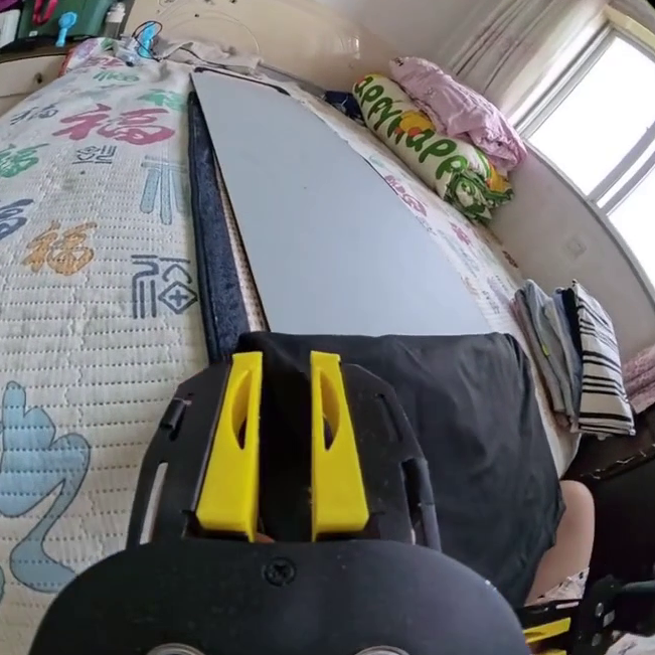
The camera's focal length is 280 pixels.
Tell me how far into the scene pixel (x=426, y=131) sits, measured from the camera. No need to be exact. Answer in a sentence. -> It's 143 centimetres away.
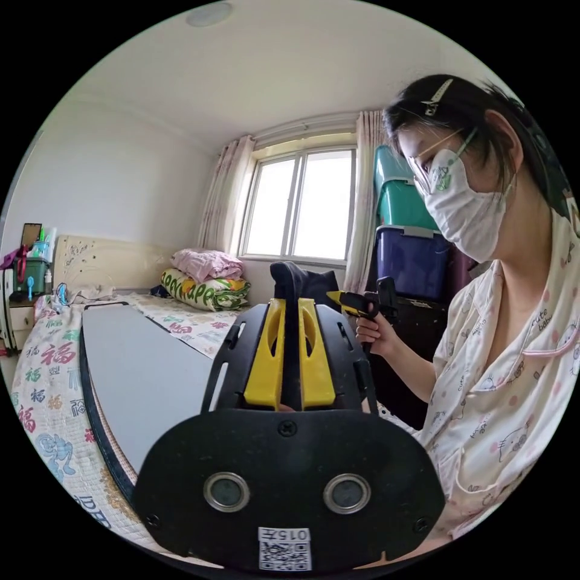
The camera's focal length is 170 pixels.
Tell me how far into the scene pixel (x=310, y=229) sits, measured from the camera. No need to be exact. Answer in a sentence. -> It's 226 centimetres away.
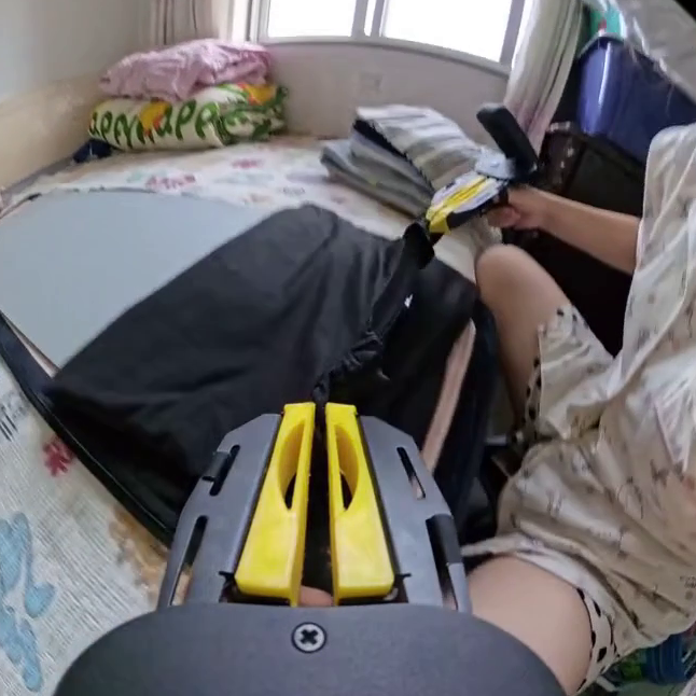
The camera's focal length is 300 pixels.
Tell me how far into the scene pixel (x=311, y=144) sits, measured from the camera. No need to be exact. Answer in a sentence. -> It's 158 centimetres away.
